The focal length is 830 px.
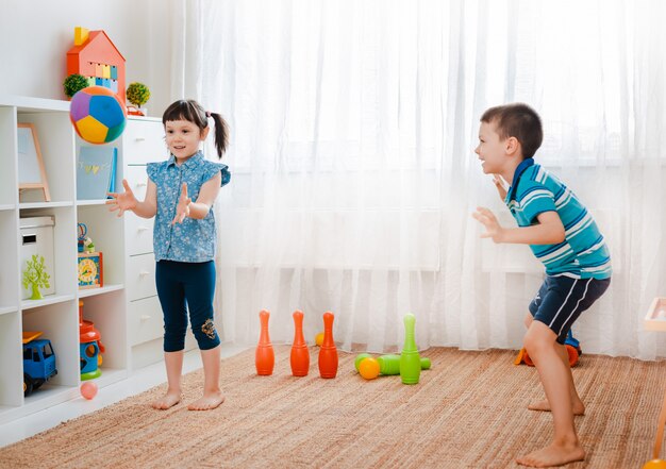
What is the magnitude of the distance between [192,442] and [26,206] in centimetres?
100

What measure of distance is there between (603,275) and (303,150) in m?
1.71

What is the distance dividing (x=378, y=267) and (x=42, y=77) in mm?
1524

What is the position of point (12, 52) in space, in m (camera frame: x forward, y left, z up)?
(3.00, 1.16, 0.66)

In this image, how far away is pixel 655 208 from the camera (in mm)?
3150

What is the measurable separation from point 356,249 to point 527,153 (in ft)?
4.39

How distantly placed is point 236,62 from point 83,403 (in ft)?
5.32

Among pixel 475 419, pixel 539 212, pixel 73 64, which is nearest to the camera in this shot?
pixel 539 212

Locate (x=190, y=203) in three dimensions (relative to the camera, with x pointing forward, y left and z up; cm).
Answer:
(248, 42, 9)

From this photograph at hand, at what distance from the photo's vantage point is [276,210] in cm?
360

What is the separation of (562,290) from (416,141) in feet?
4.62

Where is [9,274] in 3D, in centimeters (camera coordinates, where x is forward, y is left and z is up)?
(263, 103, -13)

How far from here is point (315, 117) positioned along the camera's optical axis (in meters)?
3.52

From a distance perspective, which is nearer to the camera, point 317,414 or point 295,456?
point 295,456

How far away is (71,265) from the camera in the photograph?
288 centimetres

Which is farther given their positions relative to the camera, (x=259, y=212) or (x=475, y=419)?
(x=259, y=212)

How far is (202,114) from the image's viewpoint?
2.63 metres

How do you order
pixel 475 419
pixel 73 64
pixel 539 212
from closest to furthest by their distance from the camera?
1. pixel 539 212
2. pixel 475 419
3. pixel 73 64

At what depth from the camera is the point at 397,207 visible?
3.48 m

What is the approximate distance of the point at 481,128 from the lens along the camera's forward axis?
2.29m

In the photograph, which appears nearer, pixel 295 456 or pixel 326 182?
pixel 295 456

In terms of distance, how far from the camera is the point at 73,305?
2.89m

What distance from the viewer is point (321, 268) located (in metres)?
3.59
